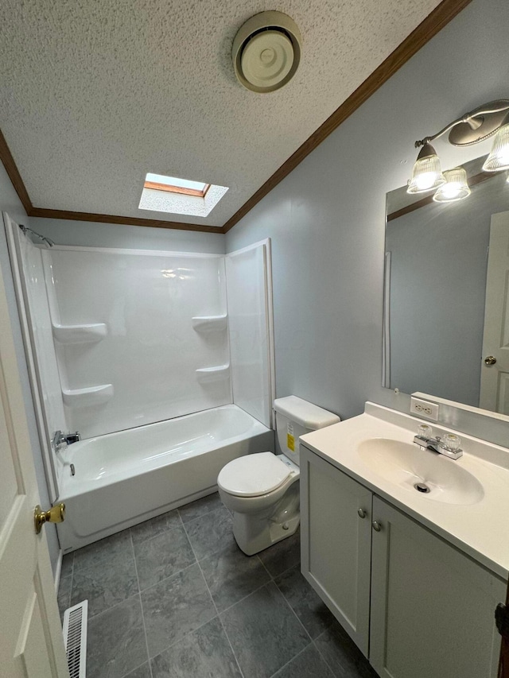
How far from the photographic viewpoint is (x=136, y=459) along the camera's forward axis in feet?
7.98

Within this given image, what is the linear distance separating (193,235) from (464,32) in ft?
7.42

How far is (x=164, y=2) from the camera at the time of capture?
0.80 meters

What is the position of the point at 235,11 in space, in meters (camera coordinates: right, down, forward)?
(-0.06, -1.06, 0.84)

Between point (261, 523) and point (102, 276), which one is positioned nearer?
point (261, 523)

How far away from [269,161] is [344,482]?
6.08 feet

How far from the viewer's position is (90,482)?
1.76 m

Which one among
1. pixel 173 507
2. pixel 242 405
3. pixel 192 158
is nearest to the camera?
pixel 192 158

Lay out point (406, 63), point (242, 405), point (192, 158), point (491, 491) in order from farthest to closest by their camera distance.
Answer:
point (242, 405), point (192, 158), point (406, 63), point (491, 491)

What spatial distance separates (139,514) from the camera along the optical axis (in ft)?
6.10

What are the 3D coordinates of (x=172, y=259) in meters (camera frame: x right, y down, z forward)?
(-0.82, -0.80, 2.60)

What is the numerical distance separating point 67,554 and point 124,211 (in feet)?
8.37

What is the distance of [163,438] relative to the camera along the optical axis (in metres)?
2.58

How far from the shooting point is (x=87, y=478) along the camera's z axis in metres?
2.06

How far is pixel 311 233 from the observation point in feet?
5.43

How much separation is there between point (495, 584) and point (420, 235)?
1.16 metres

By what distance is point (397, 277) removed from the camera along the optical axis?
1221 mm

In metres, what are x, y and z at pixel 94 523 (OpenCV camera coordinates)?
(-1.06, 1.22, 1.71)

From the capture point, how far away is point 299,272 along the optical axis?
1.79m

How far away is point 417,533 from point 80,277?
2.72m

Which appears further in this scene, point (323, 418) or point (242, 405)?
point (242, 405)

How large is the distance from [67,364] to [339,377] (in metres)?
2.25

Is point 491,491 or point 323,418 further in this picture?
point 323,418
